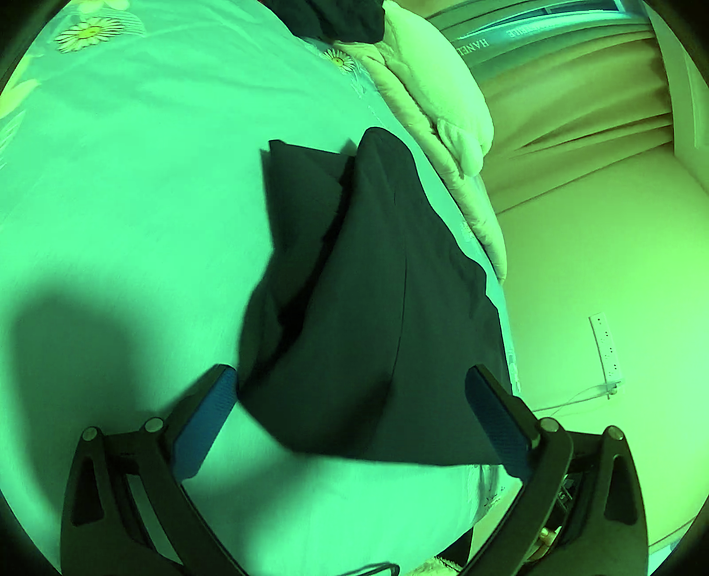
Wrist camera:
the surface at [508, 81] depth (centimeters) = 91.0
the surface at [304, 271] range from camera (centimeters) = 15.3
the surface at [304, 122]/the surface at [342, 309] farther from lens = surface at [304, 122]
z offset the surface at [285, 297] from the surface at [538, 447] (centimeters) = 7.8
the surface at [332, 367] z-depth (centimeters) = 13.9
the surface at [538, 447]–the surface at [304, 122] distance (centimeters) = 31.8
